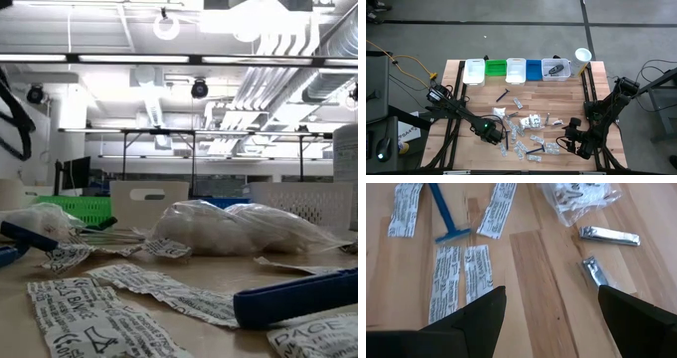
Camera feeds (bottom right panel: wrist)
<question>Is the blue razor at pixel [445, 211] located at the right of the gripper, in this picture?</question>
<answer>no</answer>
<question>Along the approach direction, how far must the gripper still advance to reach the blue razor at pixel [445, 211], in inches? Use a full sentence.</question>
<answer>To be level with the blue razor at pixel [445, 211], the gripper must still advance 4.3 inches.</answer>
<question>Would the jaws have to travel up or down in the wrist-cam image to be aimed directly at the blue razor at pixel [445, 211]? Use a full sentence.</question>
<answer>For the jaws to point directly at the blue razor at pixel [445, 211], the camera frame direction is up.</answer>
